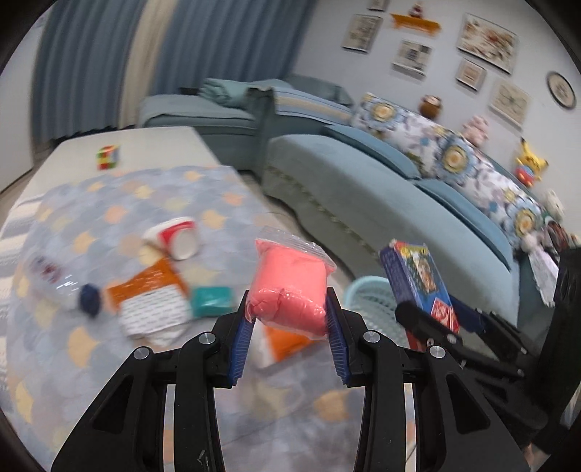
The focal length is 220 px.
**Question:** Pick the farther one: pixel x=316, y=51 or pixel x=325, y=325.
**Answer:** Pixel x=316, y=51.

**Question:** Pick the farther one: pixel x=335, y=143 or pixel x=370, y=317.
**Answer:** Pixel x=335, y=143.

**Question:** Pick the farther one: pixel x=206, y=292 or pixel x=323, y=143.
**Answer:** Pixel x=323, y=143.

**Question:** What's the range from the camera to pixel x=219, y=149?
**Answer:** 122.9 cm.

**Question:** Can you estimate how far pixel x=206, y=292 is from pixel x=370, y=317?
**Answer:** 49.5 cm.

